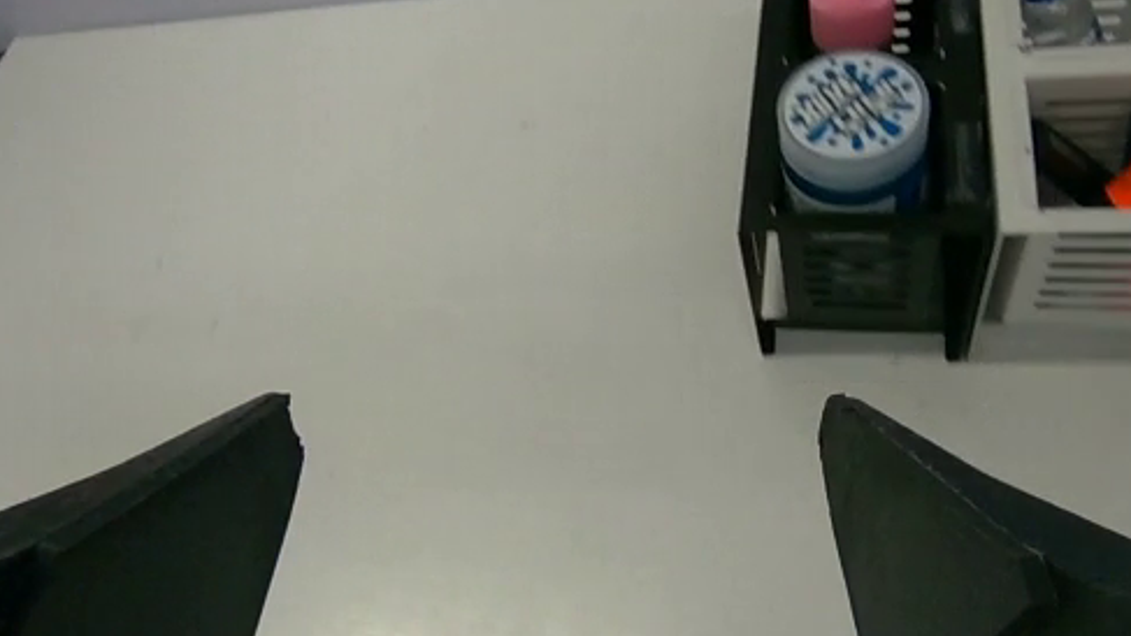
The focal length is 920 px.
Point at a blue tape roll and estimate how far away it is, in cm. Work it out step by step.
Position in the image: (853, 121)
Endpoints: (853, 52), (853, 212)
Size in pixels = 212 - 52 = 160 px
Real size ~ 7.1 cm
Distance from the camera = focal length * real size / size in pixels = 920 * 7.1 / 160 = 40.8 cm
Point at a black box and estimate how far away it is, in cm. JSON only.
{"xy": [865, 288], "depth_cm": 46.0}
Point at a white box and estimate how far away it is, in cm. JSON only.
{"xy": [1101, 275], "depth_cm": 40.1}
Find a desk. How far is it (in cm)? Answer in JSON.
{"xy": [293, 214], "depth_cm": 67.1}
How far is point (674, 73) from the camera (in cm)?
64.6
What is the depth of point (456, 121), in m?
0.677
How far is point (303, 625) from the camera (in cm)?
51.2
